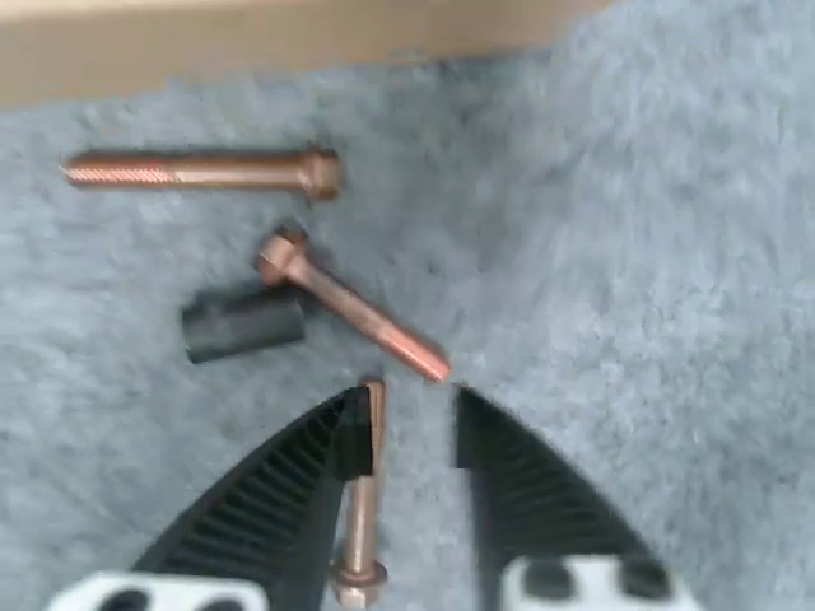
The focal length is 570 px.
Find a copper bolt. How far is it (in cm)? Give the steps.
Pixel: (310, 172)
Endpoints: (65, 175), (339, 175)
Size in the image = 339 - 65 = 274 px
Real size ~ 7.5 cm
Distance from the camera = focal length * real size / size in the image = 570 * 7.5 / 274 = 15.6 cm
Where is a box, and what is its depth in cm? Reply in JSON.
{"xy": [64, 47], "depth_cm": 11.7}
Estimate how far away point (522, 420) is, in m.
0.211
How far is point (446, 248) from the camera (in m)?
0.196
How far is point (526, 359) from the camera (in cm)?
20.8
